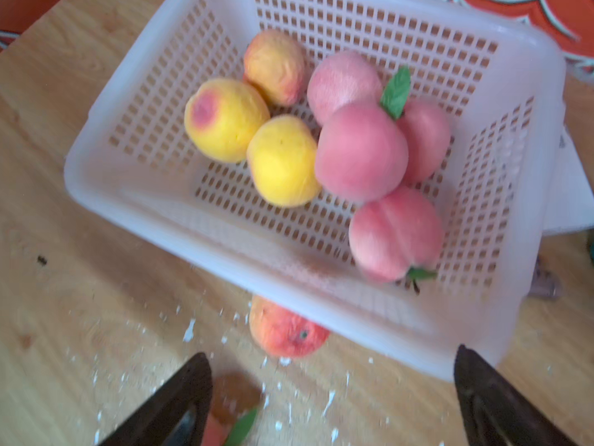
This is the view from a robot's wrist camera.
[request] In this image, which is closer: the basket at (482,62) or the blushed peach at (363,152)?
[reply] The blushed peach.
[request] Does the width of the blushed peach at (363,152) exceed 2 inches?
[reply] Yes.
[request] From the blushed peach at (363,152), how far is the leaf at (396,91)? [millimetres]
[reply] 50 millimetres.
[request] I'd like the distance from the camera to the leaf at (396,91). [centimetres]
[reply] 20.6 centimetres.
